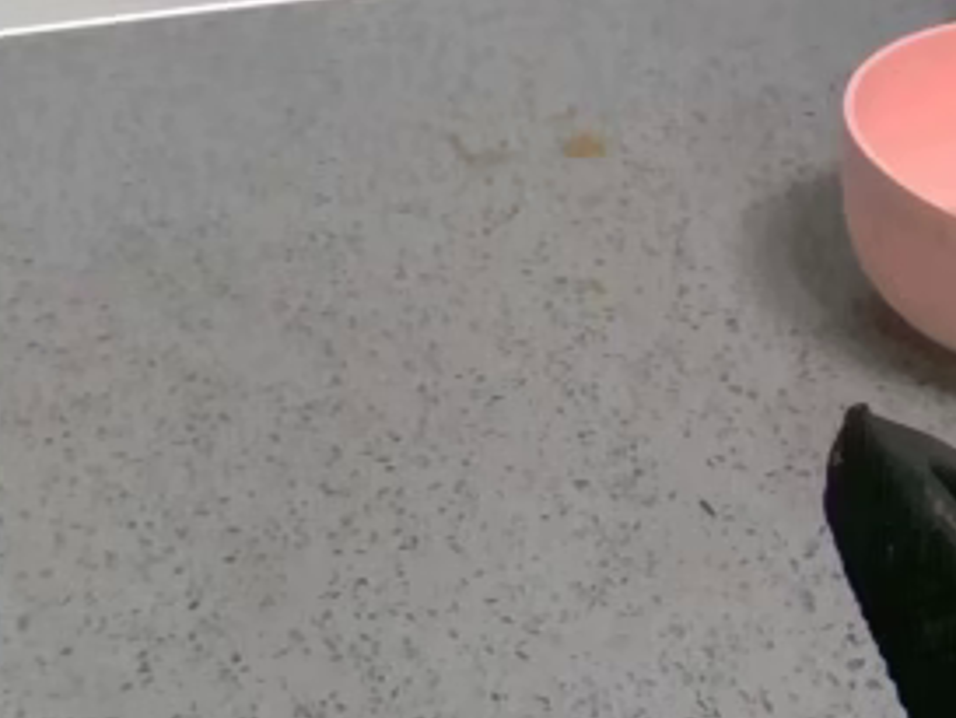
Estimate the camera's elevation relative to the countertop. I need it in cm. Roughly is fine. 25
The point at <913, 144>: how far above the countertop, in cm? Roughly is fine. 4
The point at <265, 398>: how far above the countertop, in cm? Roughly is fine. 0
